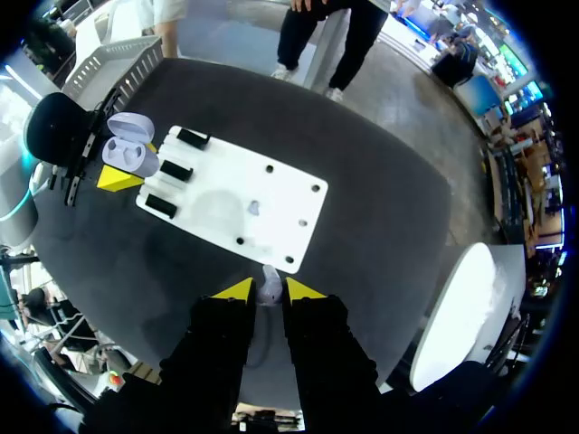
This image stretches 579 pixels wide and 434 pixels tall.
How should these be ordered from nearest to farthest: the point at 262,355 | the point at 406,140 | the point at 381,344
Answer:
the point at 262,355
the point at 381,344
the point at 406,140

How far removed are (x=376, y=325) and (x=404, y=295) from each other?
88 millimetres

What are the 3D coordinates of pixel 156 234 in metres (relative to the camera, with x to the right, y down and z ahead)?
(-0.201, 0.038, 0.271)

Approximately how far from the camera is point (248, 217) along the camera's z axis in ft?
0.95

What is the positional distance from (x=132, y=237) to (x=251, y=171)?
243mm

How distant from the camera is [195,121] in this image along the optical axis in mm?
297

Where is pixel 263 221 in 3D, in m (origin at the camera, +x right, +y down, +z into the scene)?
(-0.022, 0.016, 0.291)

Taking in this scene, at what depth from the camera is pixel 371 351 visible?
29.3 cm

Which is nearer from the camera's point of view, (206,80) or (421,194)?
(206,80)

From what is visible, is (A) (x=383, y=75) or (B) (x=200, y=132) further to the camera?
(A) (x=383, y=75)

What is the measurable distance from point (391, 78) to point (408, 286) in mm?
1851

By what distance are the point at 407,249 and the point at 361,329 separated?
0.19 metres

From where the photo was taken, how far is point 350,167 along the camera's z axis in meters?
0.32

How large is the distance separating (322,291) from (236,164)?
0.830 feet

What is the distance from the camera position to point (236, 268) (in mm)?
284

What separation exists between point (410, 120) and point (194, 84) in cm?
162.3

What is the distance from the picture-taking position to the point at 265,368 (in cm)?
27.1

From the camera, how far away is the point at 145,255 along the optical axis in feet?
0.87

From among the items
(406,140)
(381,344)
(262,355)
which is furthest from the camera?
(406,140)

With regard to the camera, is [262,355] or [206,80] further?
[206,80]

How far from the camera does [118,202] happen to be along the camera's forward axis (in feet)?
0.86

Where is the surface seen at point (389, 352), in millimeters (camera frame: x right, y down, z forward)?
(259, 327, 297)

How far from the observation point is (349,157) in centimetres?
32.5
